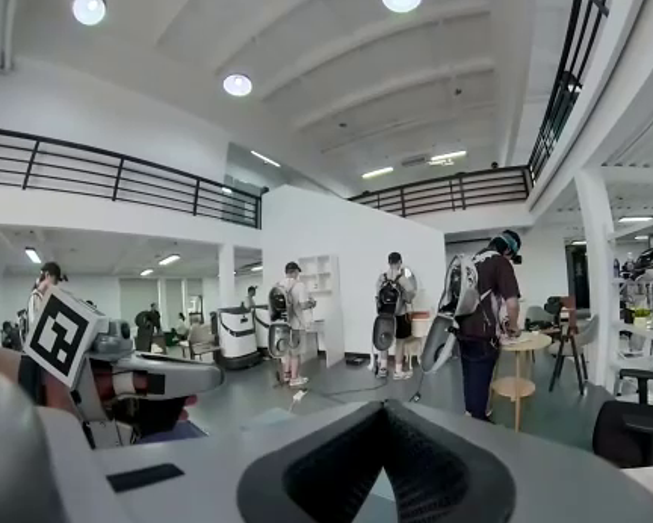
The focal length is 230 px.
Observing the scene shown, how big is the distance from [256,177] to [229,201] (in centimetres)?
251.3

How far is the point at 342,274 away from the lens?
158.40 inches

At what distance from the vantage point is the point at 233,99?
5151 mm

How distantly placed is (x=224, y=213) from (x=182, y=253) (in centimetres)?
141.4

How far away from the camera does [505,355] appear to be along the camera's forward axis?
2588 millimetres

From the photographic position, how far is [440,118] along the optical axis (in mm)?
5484

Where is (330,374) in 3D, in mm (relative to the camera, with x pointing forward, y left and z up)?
(3126, -3, -1626)

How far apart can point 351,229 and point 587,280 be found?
7770 millimetres

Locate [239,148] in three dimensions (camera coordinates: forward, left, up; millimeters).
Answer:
(6213, 2476, 3092)

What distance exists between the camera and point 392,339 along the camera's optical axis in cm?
278.9

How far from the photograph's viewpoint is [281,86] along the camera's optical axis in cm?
512.3

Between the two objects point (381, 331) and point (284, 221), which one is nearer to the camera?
point (381, 331)

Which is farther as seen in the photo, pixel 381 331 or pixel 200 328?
pixel 200 328

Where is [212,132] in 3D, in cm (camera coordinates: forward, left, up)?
(493.0, 267.4, 291.3)

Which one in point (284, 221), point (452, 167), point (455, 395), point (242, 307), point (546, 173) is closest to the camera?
point (455, 395)

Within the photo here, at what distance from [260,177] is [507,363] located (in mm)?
8232

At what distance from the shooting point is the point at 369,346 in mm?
3630

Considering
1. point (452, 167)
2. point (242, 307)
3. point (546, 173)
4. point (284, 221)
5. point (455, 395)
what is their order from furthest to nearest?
point (452, 167) → point (284, 221) → point (242, 307) → point (546, 173) → point (455, 395)

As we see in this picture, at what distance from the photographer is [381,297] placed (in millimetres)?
2943

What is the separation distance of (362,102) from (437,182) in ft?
9.663

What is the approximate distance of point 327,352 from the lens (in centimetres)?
350.7

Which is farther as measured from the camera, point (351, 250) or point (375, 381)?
point (351, 250)

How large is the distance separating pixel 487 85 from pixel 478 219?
11.896ft
